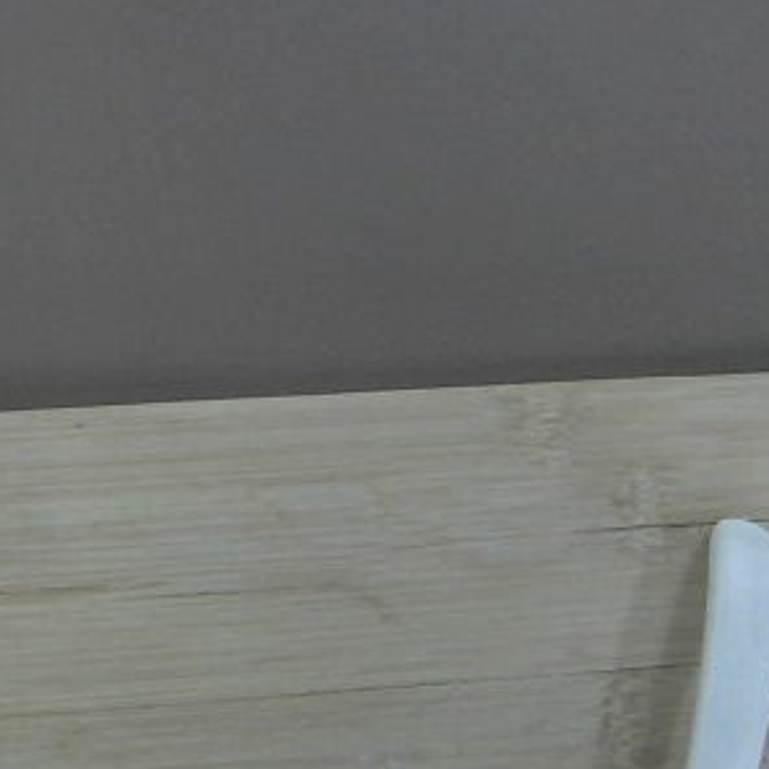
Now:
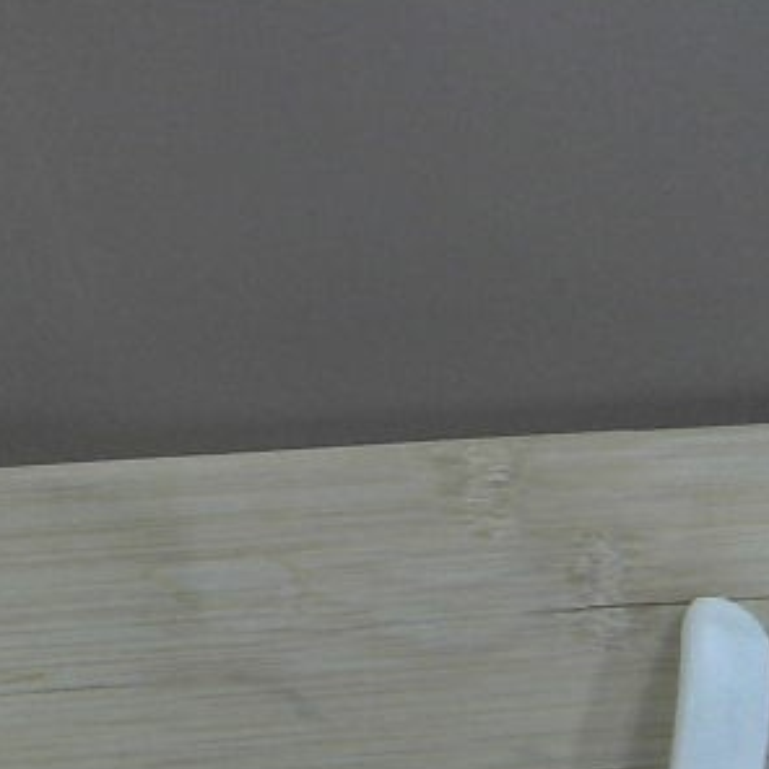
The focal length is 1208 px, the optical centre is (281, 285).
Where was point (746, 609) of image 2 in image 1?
[764, 528]
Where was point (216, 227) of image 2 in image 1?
[302, 197]
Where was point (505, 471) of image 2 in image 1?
[557, 410]
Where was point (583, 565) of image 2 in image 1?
[624, 491]
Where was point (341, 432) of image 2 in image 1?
[411, 378]
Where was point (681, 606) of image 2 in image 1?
[709, 526]
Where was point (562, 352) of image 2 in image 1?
[602, 309]
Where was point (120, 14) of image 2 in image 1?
[216, 9]
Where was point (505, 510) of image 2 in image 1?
[558, 443]
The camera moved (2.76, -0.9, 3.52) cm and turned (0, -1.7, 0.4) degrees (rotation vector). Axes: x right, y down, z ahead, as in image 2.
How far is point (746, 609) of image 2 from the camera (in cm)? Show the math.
Same point in image 1: (764, 528)
Lens distortion: small
Without the rotation = (764, 528) rotated by (0, 1.7, -0.4) degrees = (808, 527)
Disparity in y = 527 − 609 = -82 px
Pixels from centre = 527 − 285 = 242 px
Depth = (focal length × move down − pixels from centre × move ahead) ÷ disparity = (1208 × (-0.9) − 242 × 3.52) ÷ (-82) = (-1087.2 − 851.84) ÷ (-82) = -1939.04 ÷ (-82) = 23.6 cm
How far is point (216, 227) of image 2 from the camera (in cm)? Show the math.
Same point in image 1: (302, 197)
Lens distortion: small
Without the rotation = (302, 197) rotated by (0, 1.7, -0.4) degrees = (337, 197)
Disparity in x = 337 − 216 = 121 px
Pixels from centre = 337 − 281 = 56 px
Depth = (focal length × move right − pixels from centre × move ahead) ÷ disparity = (1208 × 2.76 − 56 × 3.52) ÷ 121 = (3334.08 − 197.12) ÷ 121 = 3136.96 ÷ 121 = 25.9 cm
